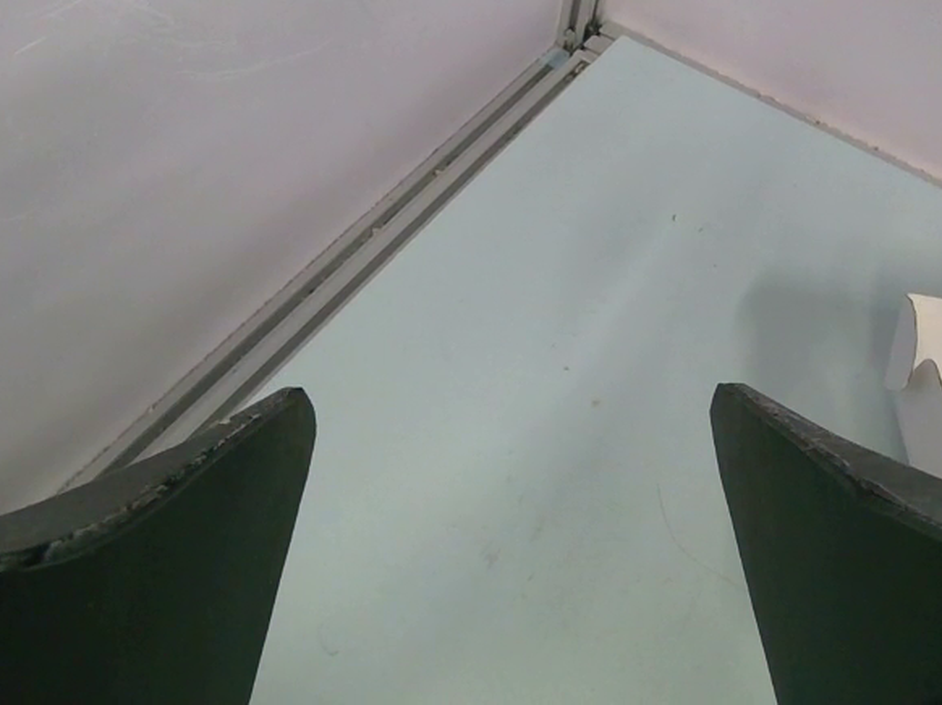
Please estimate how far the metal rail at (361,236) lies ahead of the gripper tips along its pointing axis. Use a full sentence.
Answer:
Measured along the approach axis, the fingertips are short of the metal rail at (361,236) by 315 mm.
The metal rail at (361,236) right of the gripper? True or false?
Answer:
false
